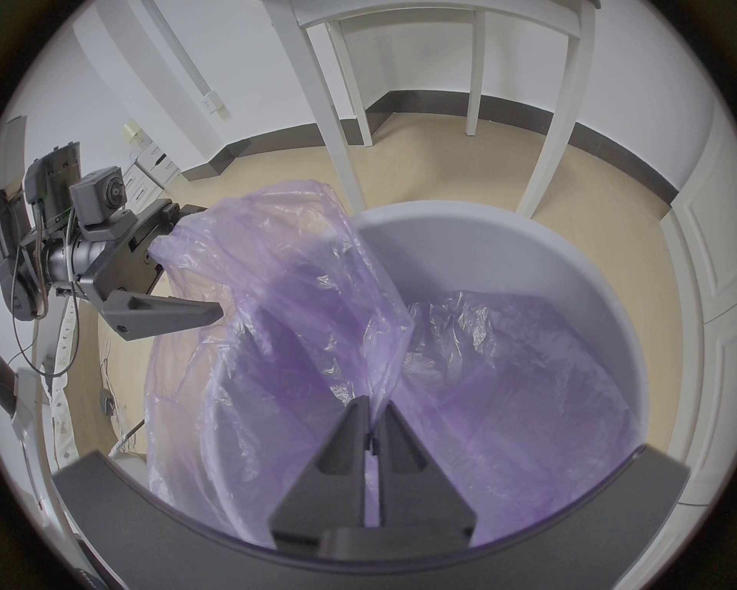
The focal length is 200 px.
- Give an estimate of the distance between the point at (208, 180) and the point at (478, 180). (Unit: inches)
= 50.0
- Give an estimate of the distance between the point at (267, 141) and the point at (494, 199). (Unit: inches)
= 34.5
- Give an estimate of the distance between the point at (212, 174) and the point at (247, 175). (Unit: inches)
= 15.1
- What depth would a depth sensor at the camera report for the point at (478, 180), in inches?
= 15.4
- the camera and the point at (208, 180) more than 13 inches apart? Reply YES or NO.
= YES.
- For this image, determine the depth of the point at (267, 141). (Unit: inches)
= 25.6
